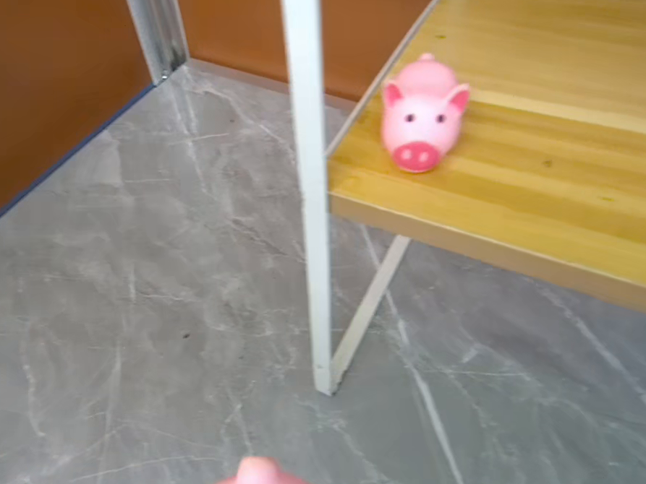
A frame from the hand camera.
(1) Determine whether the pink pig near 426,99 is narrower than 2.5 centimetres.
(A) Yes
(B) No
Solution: B
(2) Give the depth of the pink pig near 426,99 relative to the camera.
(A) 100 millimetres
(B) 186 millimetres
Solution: B
